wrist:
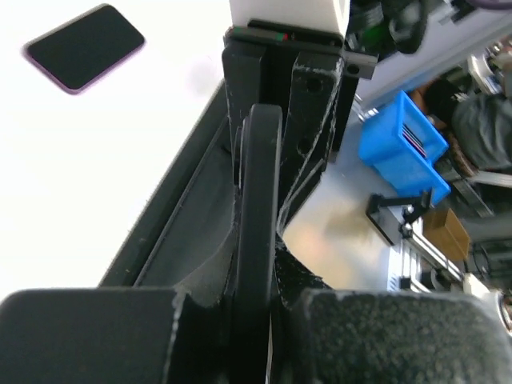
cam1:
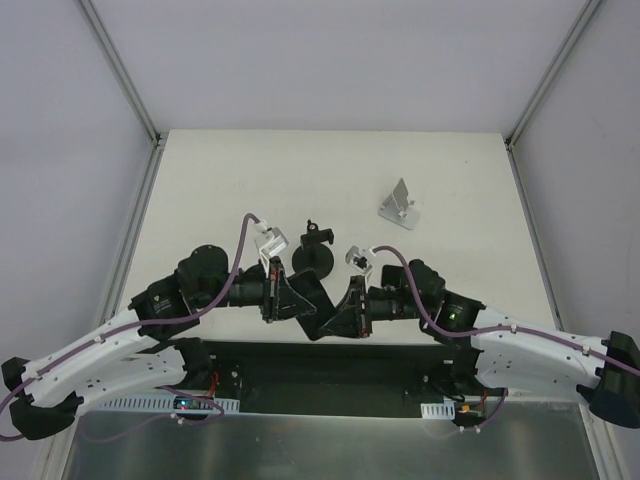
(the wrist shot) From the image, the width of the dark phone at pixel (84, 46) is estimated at 0.075 meters.
